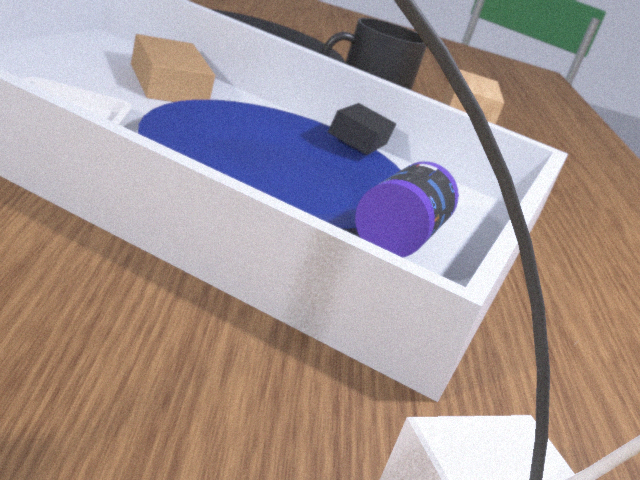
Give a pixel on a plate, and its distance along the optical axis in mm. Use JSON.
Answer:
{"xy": [272, 153], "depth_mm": 745}

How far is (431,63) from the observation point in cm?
134.2

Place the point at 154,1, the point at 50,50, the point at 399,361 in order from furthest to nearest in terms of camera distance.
the point at 154,1 > the point at 50,50 > the point at 399,361

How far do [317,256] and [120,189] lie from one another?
15.3cm

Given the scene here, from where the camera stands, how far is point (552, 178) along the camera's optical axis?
0.699 m

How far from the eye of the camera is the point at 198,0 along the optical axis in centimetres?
126.3

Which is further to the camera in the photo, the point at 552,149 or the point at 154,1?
the point at 154,1

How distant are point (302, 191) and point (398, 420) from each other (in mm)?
286

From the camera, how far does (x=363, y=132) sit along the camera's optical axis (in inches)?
29.60

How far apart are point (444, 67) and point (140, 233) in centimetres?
31.5

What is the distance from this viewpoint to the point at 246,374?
449mm

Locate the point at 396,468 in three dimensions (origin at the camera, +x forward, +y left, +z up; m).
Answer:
(0.383, -0.039, -0.116)

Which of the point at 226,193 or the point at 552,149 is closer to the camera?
the point at 226,193

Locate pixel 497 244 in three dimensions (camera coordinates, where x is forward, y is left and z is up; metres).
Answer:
(0.530, -0.125, -0.003)

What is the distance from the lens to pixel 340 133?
2.498 feet

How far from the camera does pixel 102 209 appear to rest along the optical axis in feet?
1.776

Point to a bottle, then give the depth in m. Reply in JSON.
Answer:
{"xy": [407, 208], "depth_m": 0.548}

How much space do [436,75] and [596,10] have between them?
4.673 feet

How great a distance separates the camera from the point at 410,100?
2.700 ft
